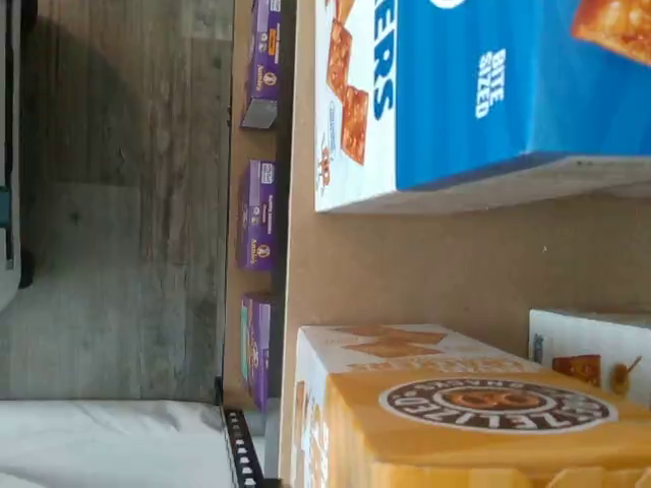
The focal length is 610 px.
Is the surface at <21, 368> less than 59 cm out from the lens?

No

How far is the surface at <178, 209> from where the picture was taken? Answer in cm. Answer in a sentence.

The surface at <178, 209> has a depth from the camera of 101.4 cm.

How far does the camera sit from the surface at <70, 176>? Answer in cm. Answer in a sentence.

The range from the camera to the surface at <70, 176> is 97.5 cm.

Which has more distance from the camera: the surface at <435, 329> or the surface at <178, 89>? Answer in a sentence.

Between the surface at <178, 89> and the surface at <435, 329>, the greater distance from the camera belongs to the surface at <178, 89>.

